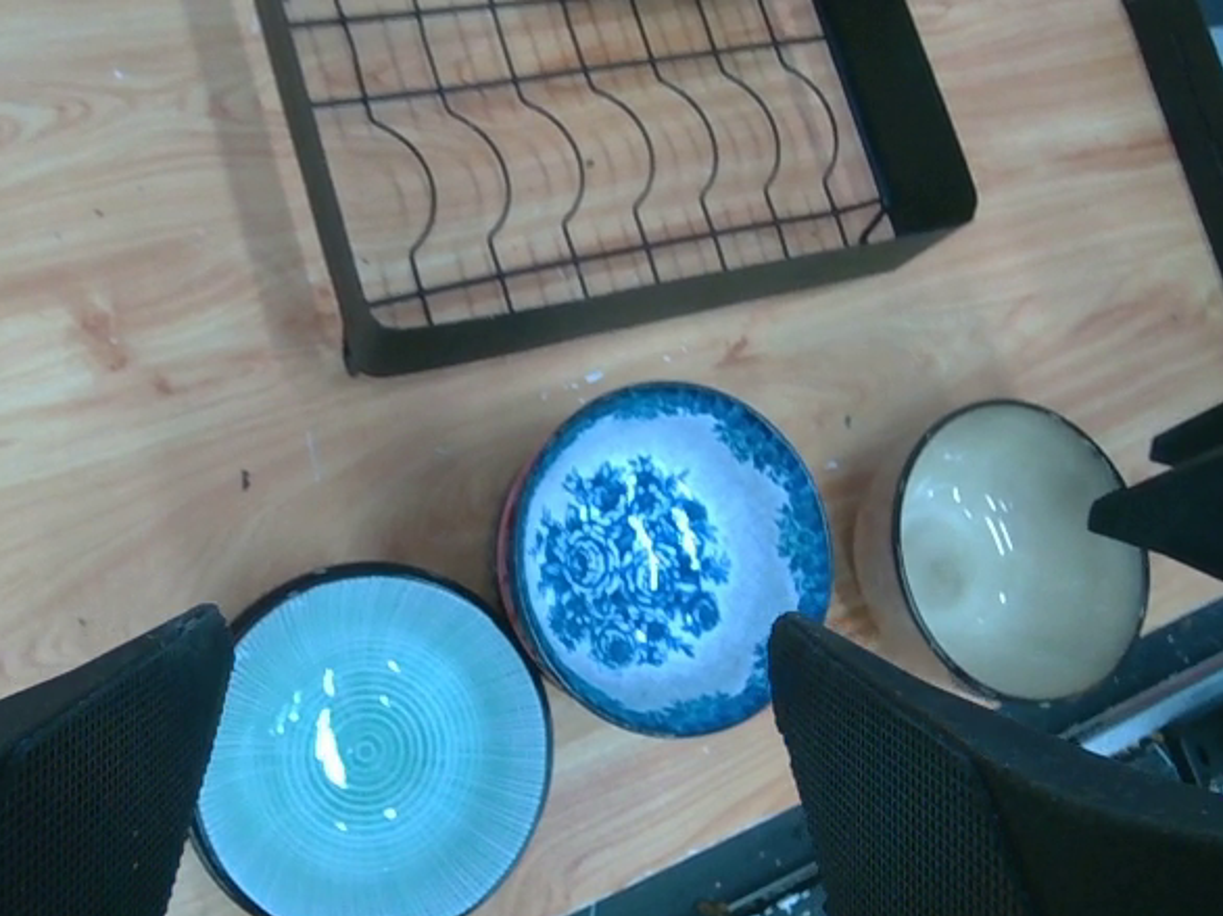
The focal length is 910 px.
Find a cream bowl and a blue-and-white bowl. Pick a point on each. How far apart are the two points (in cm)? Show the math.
Cream bowl: at (1002, 593), depth: about 42.0 cm
Blue-and-white bowl: at (664, 522), depth: about 35.0 cm
Offset in the image plane: about 17.6 cm
Depth offset = 42.0 - 35.0 = 7.0 cm
Straight-line distance = sqrt(offset in the image plane^2 + depth offset^2) = sqrt(17.6^2 + 7.0^2) = 18.9 cm
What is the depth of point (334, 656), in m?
0.293
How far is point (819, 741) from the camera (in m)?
0.125
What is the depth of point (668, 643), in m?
0.340
